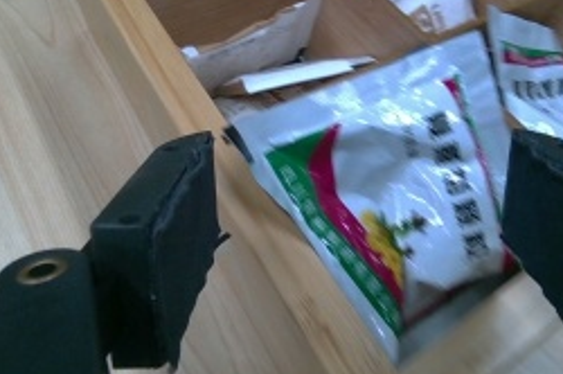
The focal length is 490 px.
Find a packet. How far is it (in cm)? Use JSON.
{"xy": [381, 152], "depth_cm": 13.4}
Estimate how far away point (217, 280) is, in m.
0.180
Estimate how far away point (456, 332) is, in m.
0.103
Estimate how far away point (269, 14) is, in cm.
20.0
